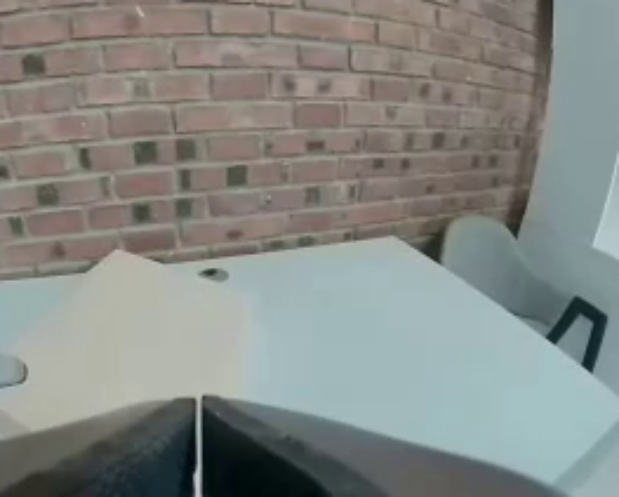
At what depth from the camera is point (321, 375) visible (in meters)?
0.496

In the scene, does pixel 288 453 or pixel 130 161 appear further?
pixel 130 161

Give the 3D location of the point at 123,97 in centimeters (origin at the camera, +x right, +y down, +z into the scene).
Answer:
(-31.5, -27.0, 53.2)

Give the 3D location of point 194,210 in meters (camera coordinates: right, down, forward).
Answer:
(-0.230, -0.076, 0.688)

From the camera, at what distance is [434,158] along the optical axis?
3.121ft

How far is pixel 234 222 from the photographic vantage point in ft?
2.442

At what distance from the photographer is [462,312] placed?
666 mm

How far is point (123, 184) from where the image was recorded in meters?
0.596

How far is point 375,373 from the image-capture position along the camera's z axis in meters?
0.513

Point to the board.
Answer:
(135, 321)

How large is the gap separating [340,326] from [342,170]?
0.379m

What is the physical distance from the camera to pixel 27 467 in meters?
0.053

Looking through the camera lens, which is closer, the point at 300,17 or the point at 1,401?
the point at 1,401

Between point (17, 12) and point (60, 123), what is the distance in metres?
0.211

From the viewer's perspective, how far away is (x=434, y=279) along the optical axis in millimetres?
761

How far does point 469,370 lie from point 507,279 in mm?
620

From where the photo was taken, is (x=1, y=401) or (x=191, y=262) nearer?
(x=1, y=401)

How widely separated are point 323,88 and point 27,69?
576 mm
